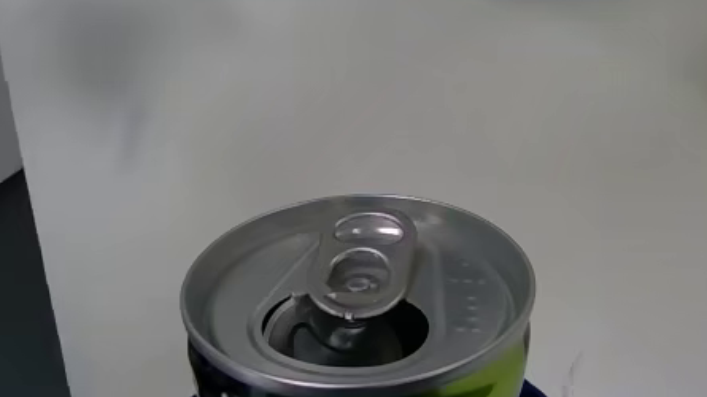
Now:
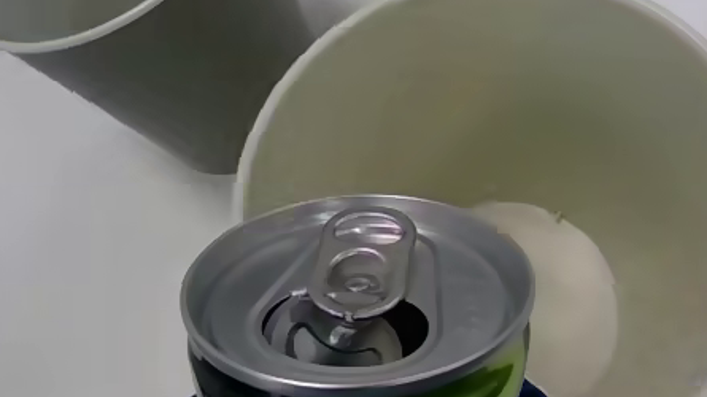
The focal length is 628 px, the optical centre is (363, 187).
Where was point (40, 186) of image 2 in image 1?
out of view
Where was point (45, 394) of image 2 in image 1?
[284, 152]
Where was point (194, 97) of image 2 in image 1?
out of view
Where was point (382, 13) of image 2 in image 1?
out of view
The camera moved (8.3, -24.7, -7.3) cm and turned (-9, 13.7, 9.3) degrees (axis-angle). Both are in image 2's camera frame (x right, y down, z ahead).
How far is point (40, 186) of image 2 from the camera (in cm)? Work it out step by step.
Same point in image 1: out of view, so can't triangulate
Depth: about 58.8 cm
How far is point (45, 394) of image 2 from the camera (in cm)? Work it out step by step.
Same point in image 1: (284, 152)
Lens distortion: small
With the camera's turn undone = (284, 152) rotated by (9, -13.7, -9.3) degrees = (107, 73)
Shift in y = 73 - 394 = -321 px
Pixels from centre = 73 - 187 = -114 px
Depth = (focal length * move down - pixels from centre * move ahead) / shift = (628 * (-24.7) - (-114) * (-7.3)) / (-321) = (-15511.6 - 832.2) / (-321) = -16343.8 / (-321) = 50.9 cm
